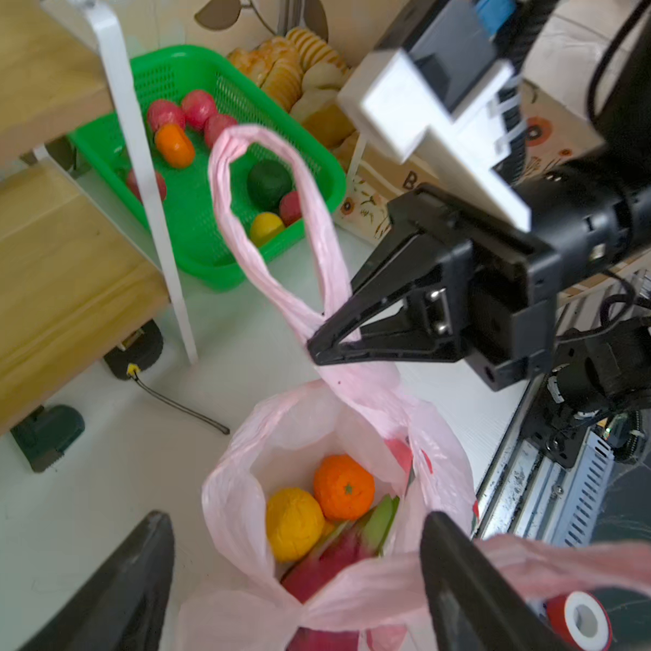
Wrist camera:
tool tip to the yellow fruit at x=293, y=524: 10in
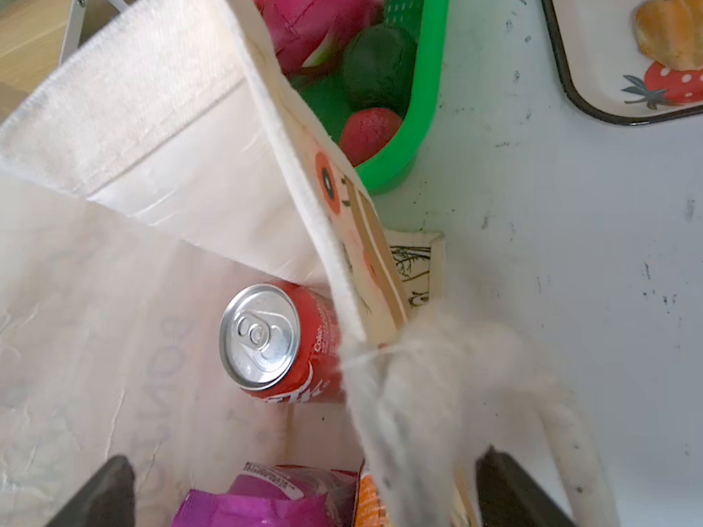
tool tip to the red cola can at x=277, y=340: 6in
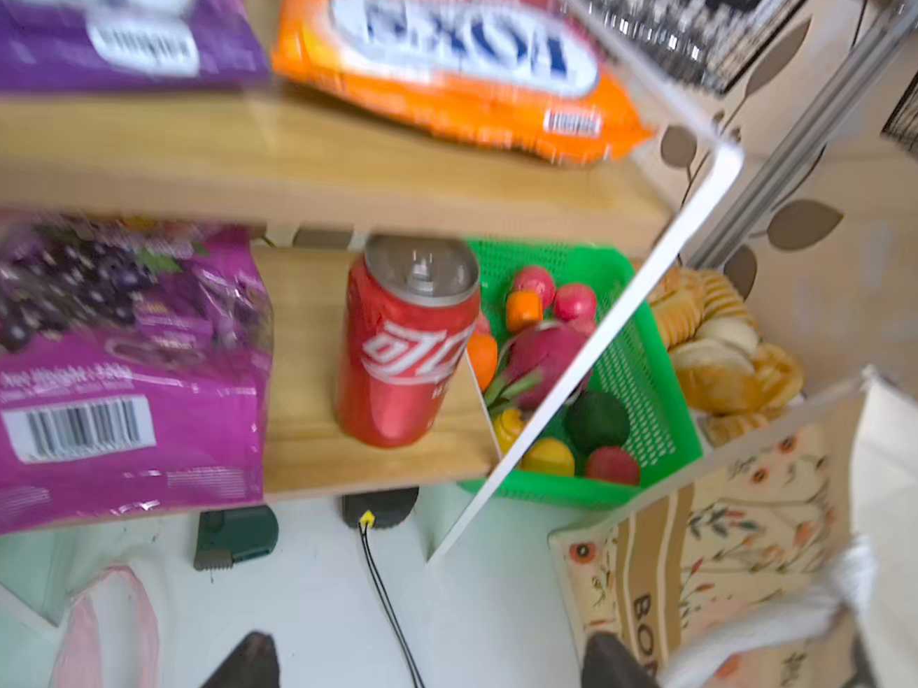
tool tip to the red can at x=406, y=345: 5in
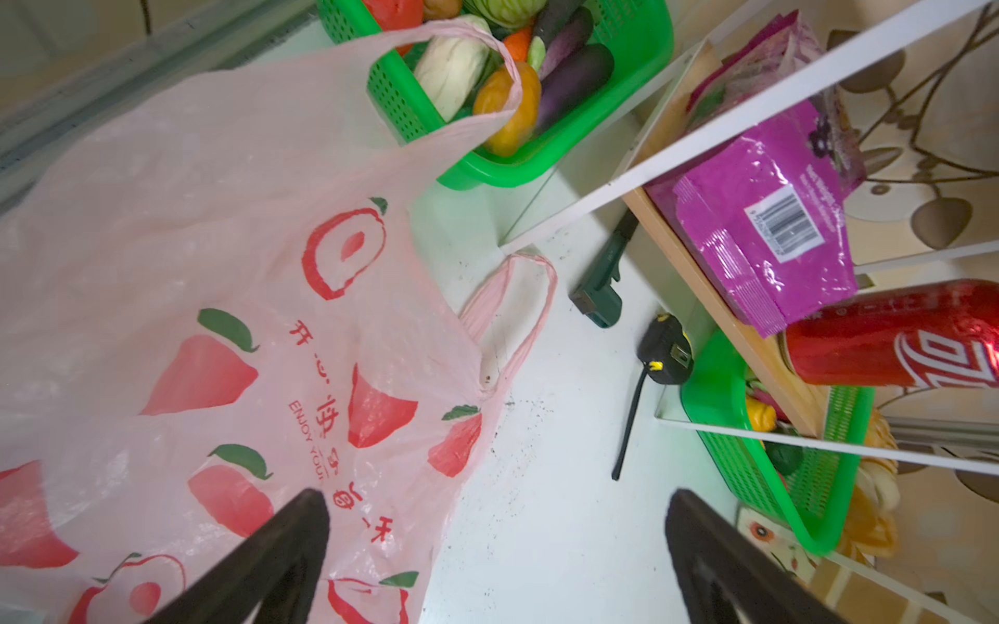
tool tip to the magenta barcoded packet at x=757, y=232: 9in
